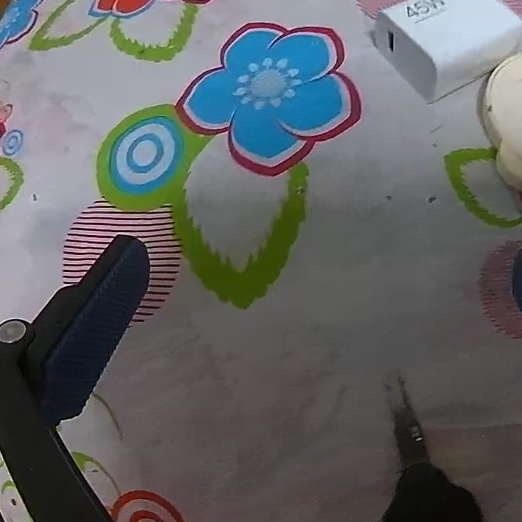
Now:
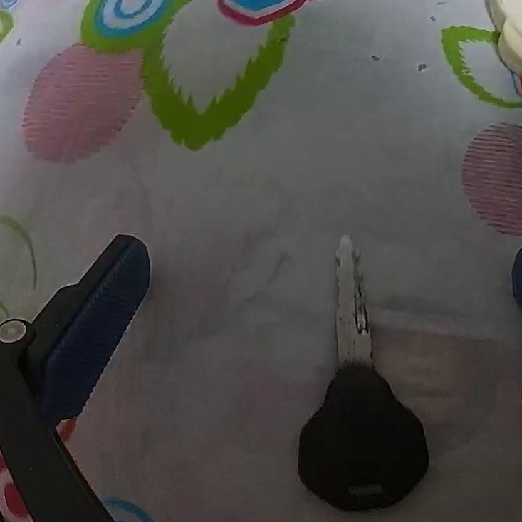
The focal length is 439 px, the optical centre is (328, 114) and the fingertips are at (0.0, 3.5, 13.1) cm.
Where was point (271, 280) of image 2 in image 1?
[336, 410]
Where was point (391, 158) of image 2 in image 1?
[417, 292]
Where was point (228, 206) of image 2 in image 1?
[285, 354]
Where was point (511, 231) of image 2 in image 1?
out of view
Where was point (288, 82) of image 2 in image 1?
[315, 233]
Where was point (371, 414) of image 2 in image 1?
[434, 497]
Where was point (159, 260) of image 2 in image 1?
[233, 406]
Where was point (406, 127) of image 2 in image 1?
[426, 261]
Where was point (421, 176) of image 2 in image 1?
[445, 305]
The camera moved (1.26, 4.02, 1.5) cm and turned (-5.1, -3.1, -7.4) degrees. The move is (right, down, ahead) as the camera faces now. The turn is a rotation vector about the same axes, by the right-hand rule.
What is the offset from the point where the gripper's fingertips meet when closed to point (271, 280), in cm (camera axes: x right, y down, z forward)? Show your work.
In image 1: (336, 410)
Lens distortion: too large to triangulate
Depth ~ 11.2 cm
Right of the camera ~ -1.5 cm
Down from the camera ~ 4.5 cm
Offset = (right, down, depth) - fingertips = (-1.5, 4.5, 11.2) - (0.0, 3.5, 13.1) = (-1.5, 1.0, -1.9) cm
Between the fingers? yes
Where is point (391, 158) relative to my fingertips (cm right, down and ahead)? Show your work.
In image 1: (417, 292)
Lens distortion: too large to triangulate
Depth ~ 13.1 cm
Right of the camera = (x - centre x) * depth / focal length = (391 - 328) * 13.1 / 439 = 1.9 cm
Down from the camera = (y - centre y) * depth / focal length = (158 - 114) * 13.1 / 439 = 1.3 cm
Offset = (right, down, depth) - fingertips = (1.9, 1.3, 13.1) - (0.0, 3.5, 13.1) = (1.9, -2.2, 0.0) cm
Between the fingers? no
